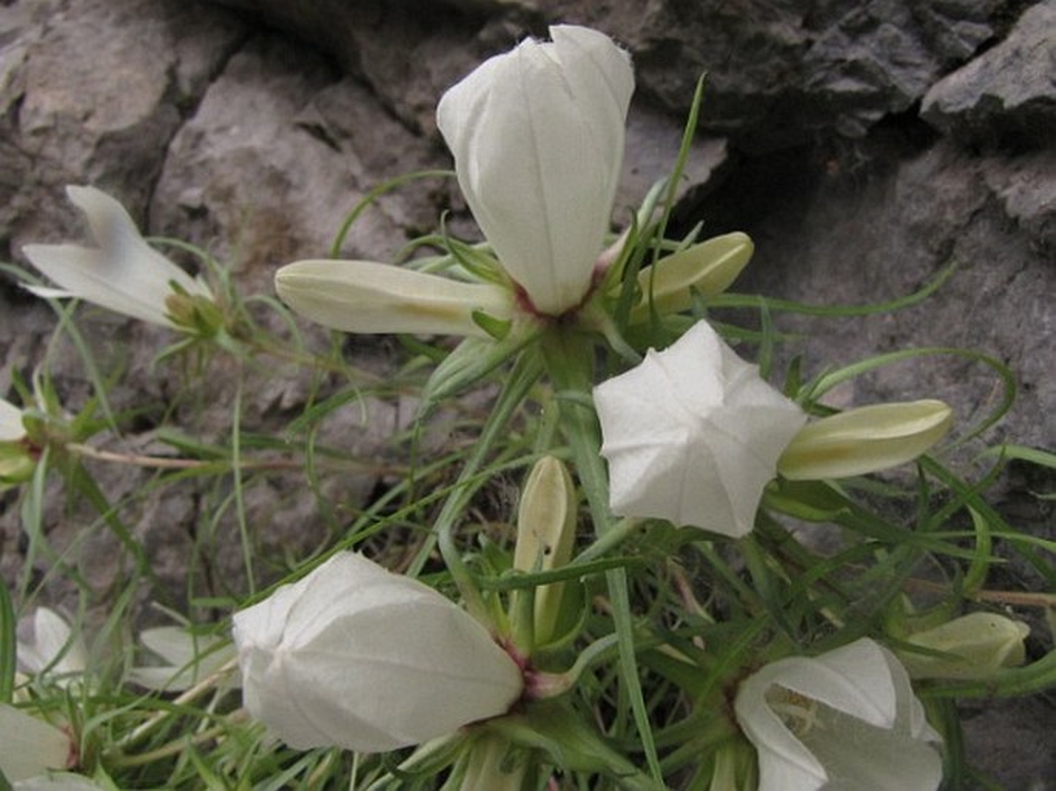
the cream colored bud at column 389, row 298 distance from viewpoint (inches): 9.3
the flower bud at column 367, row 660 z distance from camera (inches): 8.1
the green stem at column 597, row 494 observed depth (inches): 8.6
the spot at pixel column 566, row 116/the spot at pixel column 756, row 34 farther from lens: spot at pixel column 756, row 34
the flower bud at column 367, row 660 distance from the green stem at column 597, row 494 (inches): 1.4
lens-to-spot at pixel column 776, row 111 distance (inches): 12.4
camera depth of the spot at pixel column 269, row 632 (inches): 8.0
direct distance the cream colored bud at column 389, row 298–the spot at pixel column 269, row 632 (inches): 2.1
